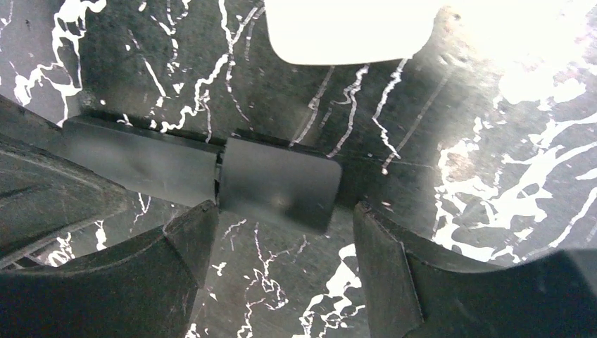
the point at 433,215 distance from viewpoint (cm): 14.3
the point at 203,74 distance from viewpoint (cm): 14.0
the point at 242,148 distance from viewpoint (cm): 14.3
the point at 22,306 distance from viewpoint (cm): 4.7
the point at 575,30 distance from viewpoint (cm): 9.6
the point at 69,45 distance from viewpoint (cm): 15.3
